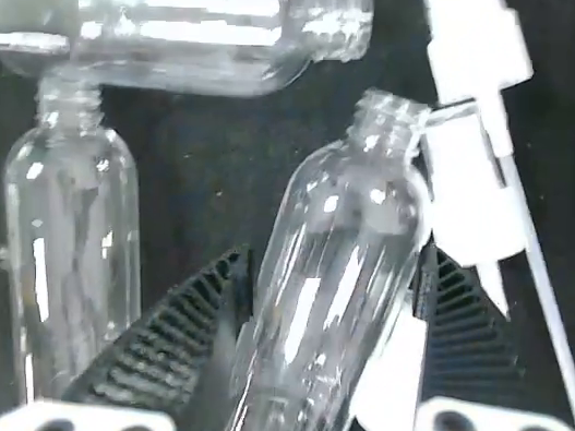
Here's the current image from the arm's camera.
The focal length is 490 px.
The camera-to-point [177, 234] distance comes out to 7 in.
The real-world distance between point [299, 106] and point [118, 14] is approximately 2 in.
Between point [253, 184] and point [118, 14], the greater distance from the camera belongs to point [253, 184].
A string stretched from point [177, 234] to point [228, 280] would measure 3 in.
